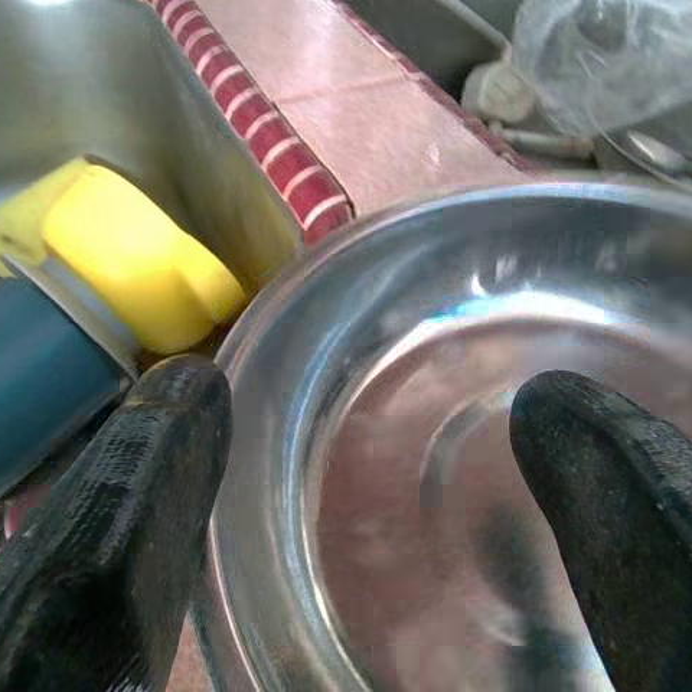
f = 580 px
Q1. Please work out how wide the yellow cap at pixel (152, 273) is. Reply in plain English.
A1. Probably around 0.049 metres.

Q2. Quick question, how long is the yellow cap at pixel (152, 273)? Reply in plain English.
A2. Roughly 0.098 metres.

